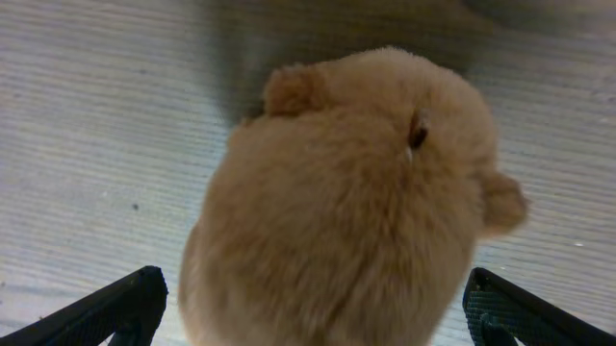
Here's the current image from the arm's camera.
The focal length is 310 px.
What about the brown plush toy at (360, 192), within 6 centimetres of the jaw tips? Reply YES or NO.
YES
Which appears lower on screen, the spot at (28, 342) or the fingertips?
the spot at (28, 342)
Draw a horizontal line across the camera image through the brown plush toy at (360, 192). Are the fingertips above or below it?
below
